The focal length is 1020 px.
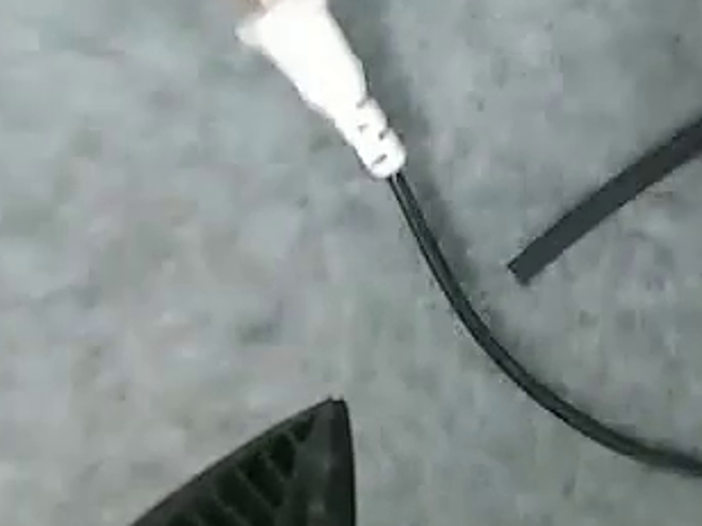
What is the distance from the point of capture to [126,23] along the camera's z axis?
204mm

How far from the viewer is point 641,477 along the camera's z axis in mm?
218

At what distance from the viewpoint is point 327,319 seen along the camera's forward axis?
0.705ft

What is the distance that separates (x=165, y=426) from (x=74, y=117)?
67 mm

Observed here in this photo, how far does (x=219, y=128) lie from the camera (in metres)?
0.207

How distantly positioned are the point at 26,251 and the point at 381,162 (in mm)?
76

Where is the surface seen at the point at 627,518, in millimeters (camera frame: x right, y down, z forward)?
(61, 56, 221)

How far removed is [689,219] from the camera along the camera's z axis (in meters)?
0.204

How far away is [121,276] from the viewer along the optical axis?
21.6cm

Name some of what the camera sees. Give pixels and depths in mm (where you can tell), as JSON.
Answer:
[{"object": "loose plug", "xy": [304, 46], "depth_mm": 191}, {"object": "thin black cord", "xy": [488, 342]}]

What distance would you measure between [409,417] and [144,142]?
7.9 cm

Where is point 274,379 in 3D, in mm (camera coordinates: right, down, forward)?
(-16, 25, 219)

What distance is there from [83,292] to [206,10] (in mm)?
63

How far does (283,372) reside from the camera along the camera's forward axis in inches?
8.60

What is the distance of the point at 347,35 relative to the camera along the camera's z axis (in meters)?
0.201
